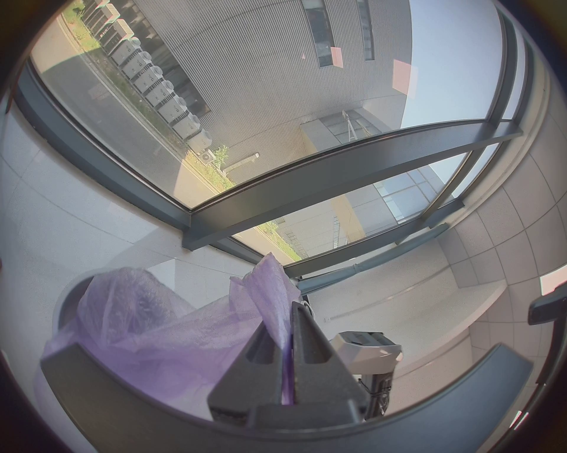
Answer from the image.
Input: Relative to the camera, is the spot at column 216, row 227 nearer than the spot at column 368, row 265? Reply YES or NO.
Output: YES.
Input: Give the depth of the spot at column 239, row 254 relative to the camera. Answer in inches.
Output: 39.1 in.
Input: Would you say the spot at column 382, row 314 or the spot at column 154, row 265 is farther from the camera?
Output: The spot at column 382, row 314.
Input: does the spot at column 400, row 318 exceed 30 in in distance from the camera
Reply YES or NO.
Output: YES.
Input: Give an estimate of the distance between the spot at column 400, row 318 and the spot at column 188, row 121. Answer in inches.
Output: 138.2 in.
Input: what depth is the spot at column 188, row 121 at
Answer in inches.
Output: 14.4 in.
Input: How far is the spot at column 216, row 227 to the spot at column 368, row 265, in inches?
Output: 96.7 in.
